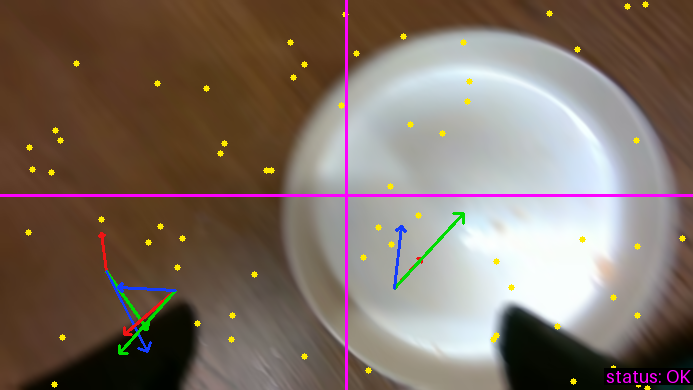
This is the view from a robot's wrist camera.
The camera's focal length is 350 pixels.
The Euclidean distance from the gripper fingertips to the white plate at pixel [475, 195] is 13.7 cm.
